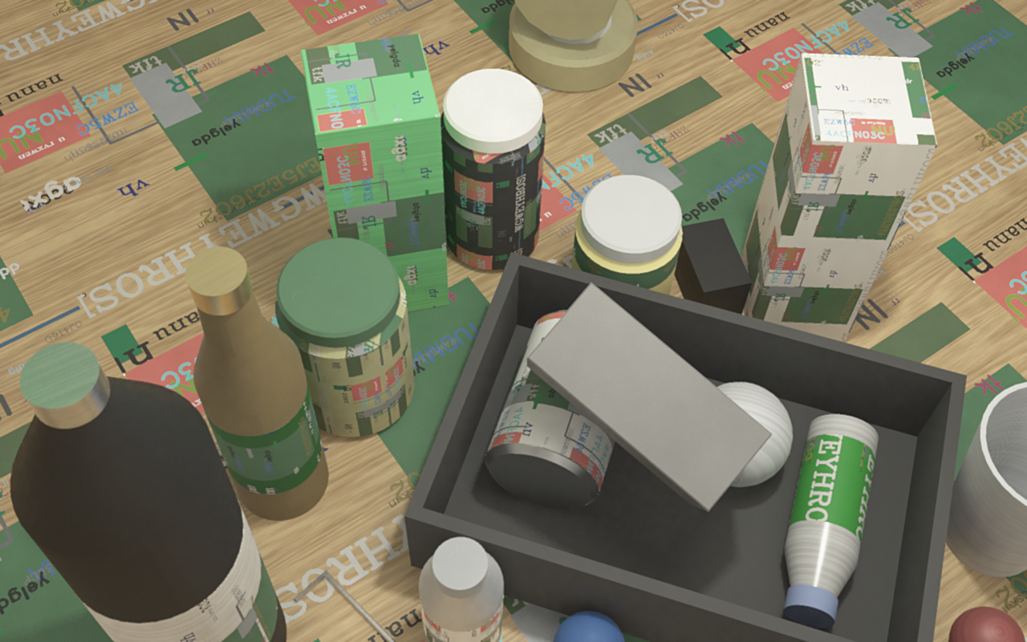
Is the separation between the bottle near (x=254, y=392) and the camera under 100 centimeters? yes
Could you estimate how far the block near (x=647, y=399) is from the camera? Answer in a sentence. Looking through the camera, the block near (x=647, y=399) is about 65.4 centimeters away.
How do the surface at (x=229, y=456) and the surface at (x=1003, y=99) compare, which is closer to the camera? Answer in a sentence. Between the surface at (x=229, y=456) and the surface at (x=1003, y=99), the lens is nearest to the surface at (x=229, y=456).
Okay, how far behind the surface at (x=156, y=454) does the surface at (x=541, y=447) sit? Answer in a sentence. How much farther the surface at (x=541, y=447) is than the surface at (x=156, y=454) from the camera: 21.2 centimeters.
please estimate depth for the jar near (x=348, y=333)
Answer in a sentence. The jar near (x=348, y=333) appears at a camera distance of 69.3 centimeters.
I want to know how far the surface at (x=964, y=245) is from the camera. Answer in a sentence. The distance from the camera to the surface at (x=964, y=245) is 89.5 centimeters.
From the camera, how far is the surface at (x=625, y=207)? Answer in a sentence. In camera coordinates, the surface at (x=625, y=207) has a depth of 77.7 centimeters.
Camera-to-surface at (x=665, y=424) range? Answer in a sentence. Relative to the camera, the surface at (x=665, y=424) sits at a depth of 65.3 centimeters.
